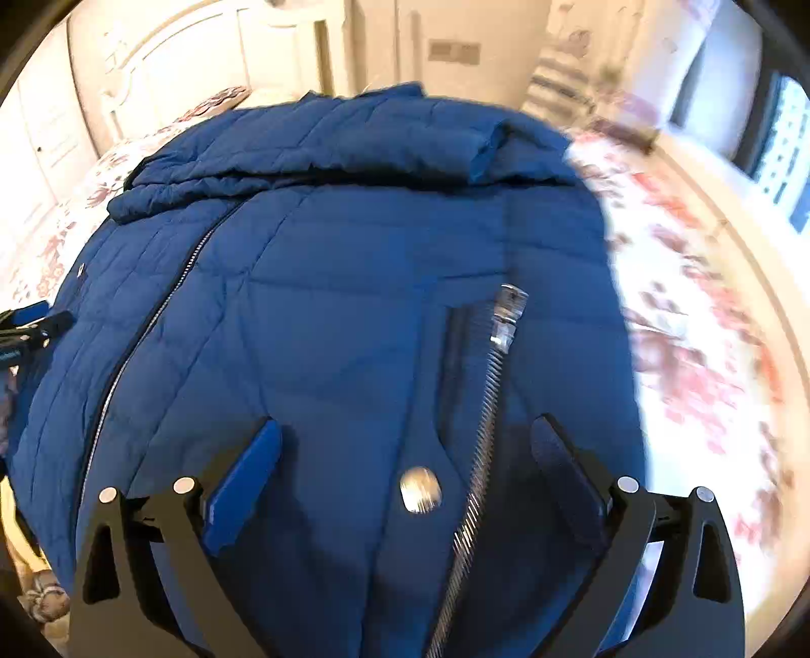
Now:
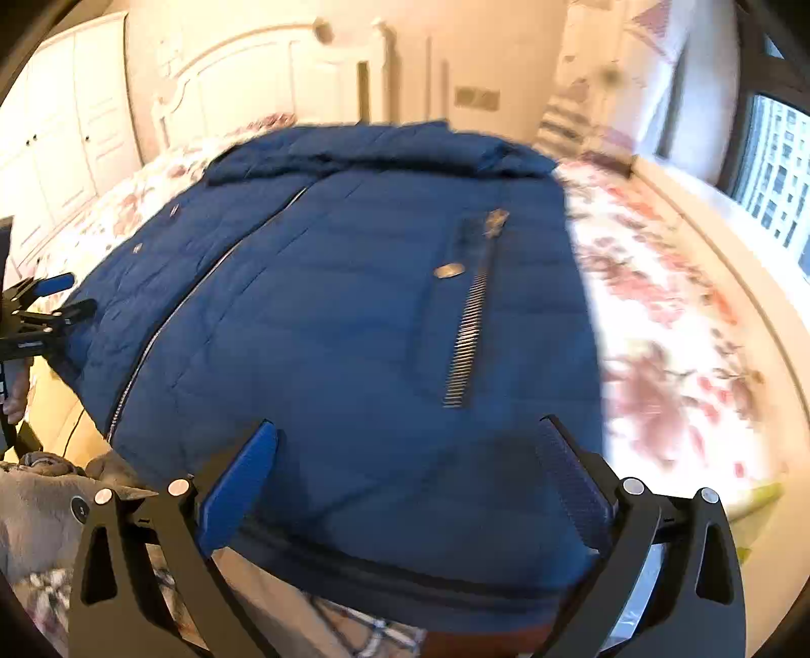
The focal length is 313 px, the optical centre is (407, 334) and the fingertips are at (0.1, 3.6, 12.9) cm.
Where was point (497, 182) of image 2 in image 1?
[502, 198]
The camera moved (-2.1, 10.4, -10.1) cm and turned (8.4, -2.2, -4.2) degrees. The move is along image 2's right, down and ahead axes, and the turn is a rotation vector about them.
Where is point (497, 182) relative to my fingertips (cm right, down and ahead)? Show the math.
Same point in image 1: (502, 198)
Lens distortion: too large to triangulate
Estimated depth ≈ 29.0 cm
Right of the camera ≈ 9.4 cm
Down from the camera ≈ -15.9 cm
Offset = (right, down, depth) - fingertips = (9.4, -15.9, 29.0) - (0.1, 3.6, 12.9) = (9.3, -19.5, 16.1) cm
Between the fingers? no
